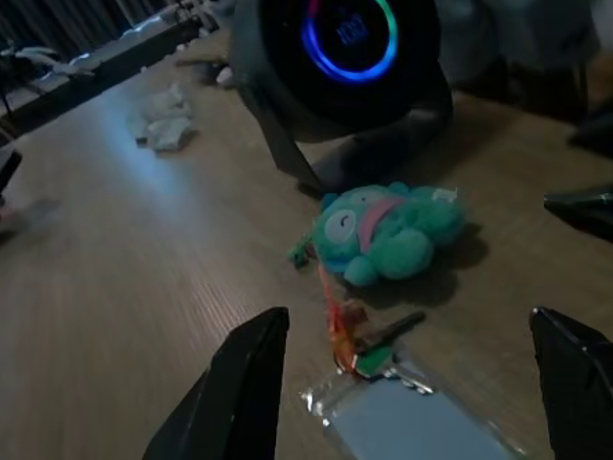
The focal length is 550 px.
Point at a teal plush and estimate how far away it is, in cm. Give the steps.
Location: (374, 232)
Opposite edges: (314, 245), (465, 218)
Apparent size = √((465 − 314)² + (245 − 218)²) = 153 px
Physical size ≈ 10.2 cm
Distance = focal length × physical size ÷ apparent size = 550 × 10.2 ÷ 153 = 36.7 cm
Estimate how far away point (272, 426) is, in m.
0.09
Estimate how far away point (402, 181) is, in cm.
44.9
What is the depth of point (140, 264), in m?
0.50
